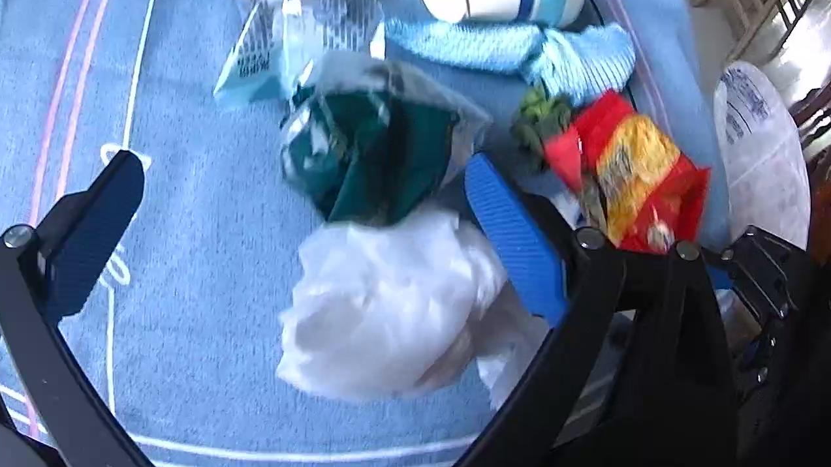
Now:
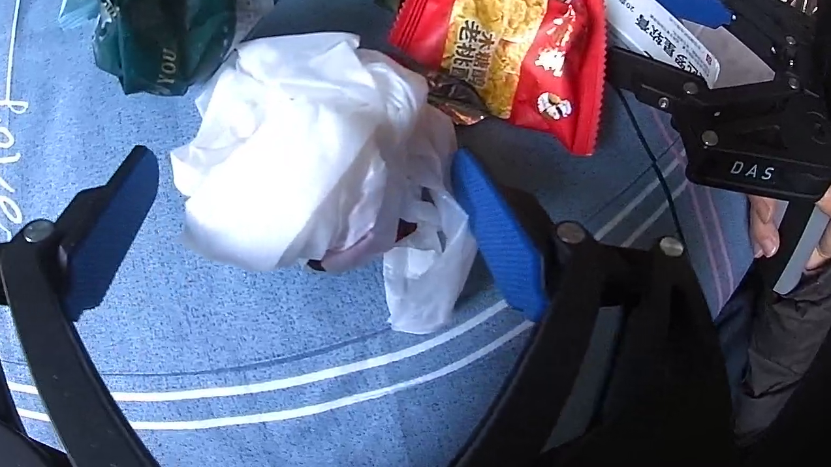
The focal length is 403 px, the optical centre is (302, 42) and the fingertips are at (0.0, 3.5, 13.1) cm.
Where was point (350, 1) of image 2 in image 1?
[500, 144]
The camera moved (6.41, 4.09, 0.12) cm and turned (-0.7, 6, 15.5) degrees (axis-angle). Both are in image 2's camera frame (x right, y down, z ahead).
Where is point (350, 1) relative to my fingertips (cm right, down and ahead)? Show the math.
In image 1: (500, 144)
Lens distortion: too large to triangulate
Estimated depth ≈ 18.4 cm
Right of the camera = (x − centre x) × depth ÷ focal length = (350 − 302) × 18.4 ÷ 403 = 2.2 cm
Down from the camera = (y − centre y) × depth ÷ focal length = (1 − 42) × 18.4 ÷ 403 = -1.9 cm
From the fingertips = (right, down, depth) − fingertips = (2.2, -1.9, 18.4) − (0.0, 3.5, 13.1) = (2.2, -5.4, 5.3) cm
Is that point where the fingertips would close? no
